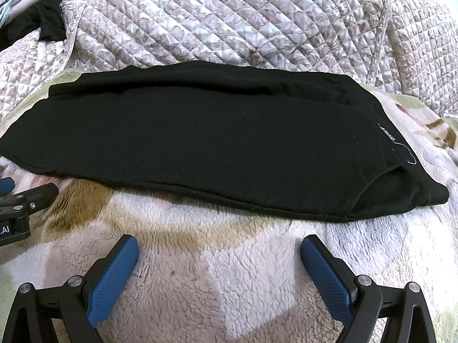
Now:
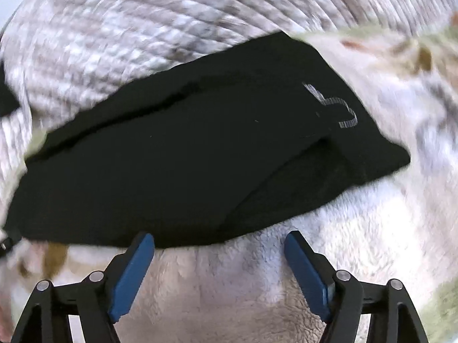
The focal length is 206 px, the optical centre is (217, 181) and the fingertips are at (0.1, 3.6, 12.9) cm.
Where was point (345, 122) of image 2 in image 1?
[410, 161]
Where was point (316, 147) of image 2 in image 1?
[397, 171]
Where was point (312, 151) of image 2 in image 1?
[392, 173]
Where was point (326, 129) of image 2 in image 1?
[400, 162]
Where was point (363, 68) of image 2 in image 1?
[412, 129]
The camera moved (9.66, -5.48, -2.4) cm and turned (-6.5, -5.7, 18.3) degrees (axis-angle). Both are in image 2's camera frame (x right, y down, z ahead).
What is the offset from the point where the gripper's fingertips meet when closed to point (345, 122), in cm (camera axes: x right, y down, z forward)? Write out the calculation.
In image 1: (410, 161)
Lens distortion: too large to triangulate
Depth by eye: about 14.9 cm
Right of the camera: about 11.1 cm
Down from the camera: about -5.1 cm
Offset = (right, down, depth) - fingertips = (11.1, -5.1, 14.9) - (0.1, 3.6, 12.9) = (11.0, -8.7, 2.0) cm
Between the fingers? no
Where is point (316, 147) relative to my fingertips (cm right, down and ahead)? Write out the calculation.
In image 1: (397, 171)
Lens distortion: too large to triangulate
Depth by eye: about 14.4 cm
Right of the camera: about 7.6 cm
Down from the camera: about -2.6 cm
Offset = (right, down, depth) - fingertips = (7.6, -2.6, 14.4) - (0.1, 3.6, 12.9) = (7.5, -6.2, 1.5) cm
Between the fingers? no
